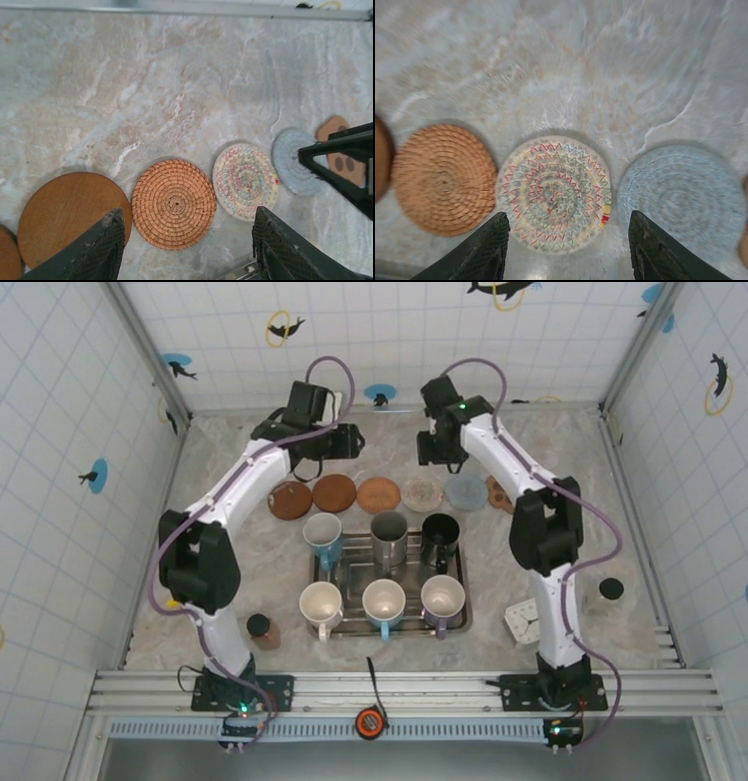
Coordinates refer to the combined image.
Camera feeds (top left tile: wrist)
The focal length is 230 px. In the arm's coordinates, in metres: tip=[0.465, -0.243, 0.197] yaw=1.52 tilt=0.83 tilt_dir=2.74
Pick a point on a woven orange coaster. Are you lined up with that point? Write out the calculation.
Woven orange coaster: pixel (174, 203)
Where the gripper would land if lowered vertically: (133, 212)
Error right in the picture ≈ 0.049 m
Error up in the picture ≈ 0.010 m
Picture right, in the arm's axes = (cos(yaw), sin(yaw)) = (cos(1.52), sin(1.52)) = (0.051, 0.999)
Picture up, in the arm's axes = (-sin(yaw), cos(yaw)) = (-0.999, 0.051)
Move = error right · picture right + error up · picture up = 0.049 · (0.051, 0.999) + 0.010 · (-0.999, 0.051) = (-0.007, 0.049) m
Goal = tip + move = (0.465, -0.243) + (-0.007, 0.049) = (0.458, -0.194) m
Distance to move = √((-0.007)² + 0.049²) = 0.049 m
Lined up (within 0.02 m)? 0.049 ≥ 0.02, so no
